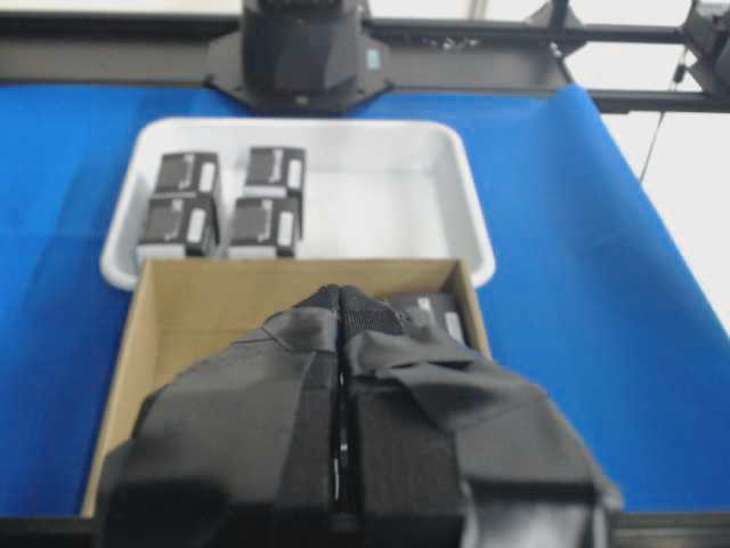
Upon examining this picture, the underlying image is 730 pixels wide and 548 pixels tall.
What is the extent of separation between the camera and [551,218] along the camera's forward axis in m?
0.602

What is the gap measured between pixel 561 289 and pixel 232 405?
1.582 ft

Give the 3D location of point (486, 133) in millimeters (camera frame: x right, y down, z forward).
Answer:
(129, -130, 694)

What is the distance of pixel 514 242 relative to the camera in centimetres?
57.7

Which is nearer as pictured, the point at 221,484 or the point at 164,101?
the point at 221,484

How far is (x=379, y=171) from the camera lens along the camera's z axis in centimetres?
64.1

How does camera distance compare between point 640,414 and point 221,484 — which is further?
point 640,414

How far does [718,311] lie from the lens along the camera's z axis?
53.5 cm

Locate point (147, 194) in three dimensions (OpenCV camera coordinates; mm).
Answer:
(-164, -60, 581)

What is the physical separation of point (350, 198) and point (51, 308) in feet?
0.820

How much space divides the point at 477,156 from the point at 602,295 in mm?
188

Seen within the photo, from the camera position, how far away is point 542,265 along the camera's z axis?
0.559m

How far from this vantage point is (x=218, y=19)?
81.0 cm

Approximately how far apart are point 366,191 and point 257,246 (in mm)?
156

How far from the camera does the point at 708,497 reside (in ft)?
1.367

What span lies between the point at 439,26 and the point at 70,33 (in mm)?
417

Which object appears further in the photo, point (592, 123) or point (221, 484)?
point (592, 123)

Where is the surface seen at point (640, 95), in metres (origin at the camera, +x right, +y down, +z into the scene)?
(0.309, -0.187, 0.776)

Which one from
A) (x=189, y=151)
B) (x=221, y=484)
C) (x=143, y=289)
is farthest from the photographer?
(x=189, y=151)

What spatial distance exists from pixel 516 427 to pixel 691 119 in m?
0.779

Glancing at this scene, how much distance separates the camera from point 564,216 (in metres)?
0.605

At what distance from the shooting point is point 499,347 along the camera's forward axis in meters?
0.495

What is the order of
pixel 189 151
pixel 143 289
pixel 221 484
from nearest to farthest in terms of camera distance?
pixel 221 484
pixel 143 289
pixel 189 151
